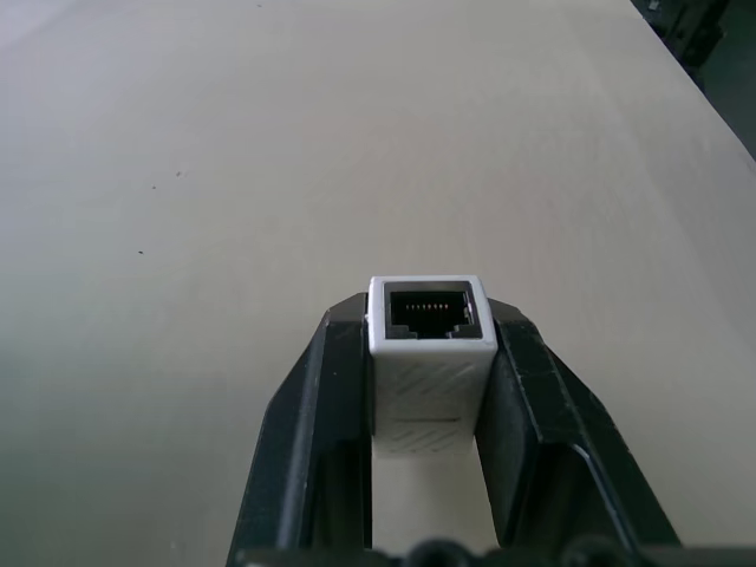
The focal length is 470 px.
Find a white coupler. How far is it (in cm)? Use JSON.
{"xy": [425, 360], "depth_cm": 7.3}
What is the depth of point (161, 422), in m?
0.098
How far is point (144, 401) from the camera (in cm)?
10.2
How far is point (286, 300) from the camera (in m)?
0.121
